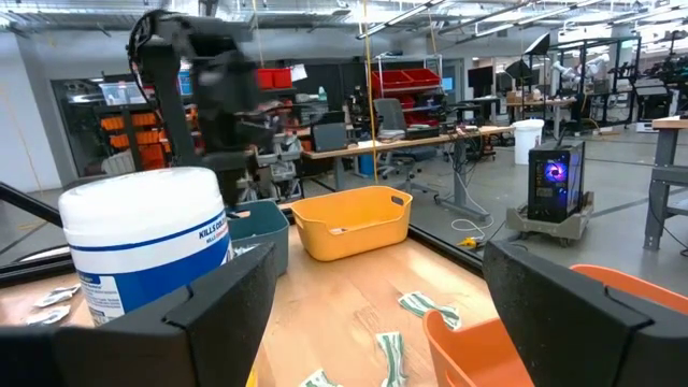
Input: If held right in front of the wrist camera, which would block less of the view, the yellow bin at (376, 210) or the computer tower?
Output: The yellow bin.
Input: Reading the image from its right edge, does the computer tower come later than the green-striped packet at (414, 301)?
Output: No.
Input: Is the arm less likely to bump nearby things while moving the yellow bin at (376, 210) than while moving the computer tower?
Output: Yes.
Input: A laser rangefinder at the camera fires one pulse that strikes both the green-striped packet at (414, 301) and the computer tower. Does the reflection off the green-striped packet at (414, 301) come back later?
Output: No.
